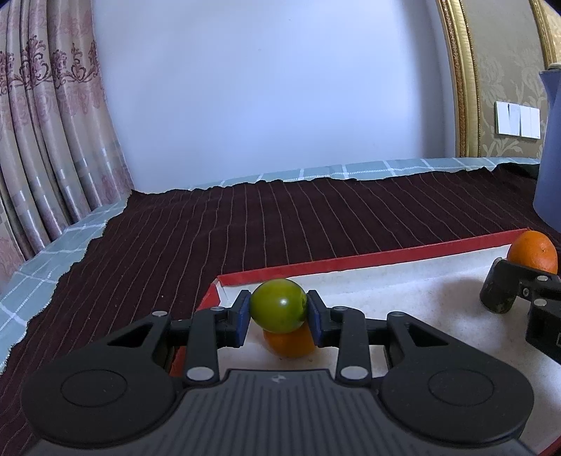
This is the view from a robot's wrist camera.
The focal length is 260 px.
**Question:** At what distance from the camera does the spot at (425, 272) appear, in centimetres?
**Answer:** 20.3cm

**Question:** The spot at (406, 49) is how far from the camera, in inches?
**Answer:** 21.1in

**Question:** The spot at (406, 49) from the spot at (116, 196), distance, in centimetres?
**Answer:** 123.4cm

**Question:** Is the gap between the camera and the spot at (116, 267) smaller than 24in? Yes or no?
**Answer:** yes

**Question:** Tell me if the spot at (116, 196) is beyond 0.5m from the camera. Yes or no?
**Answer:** yes

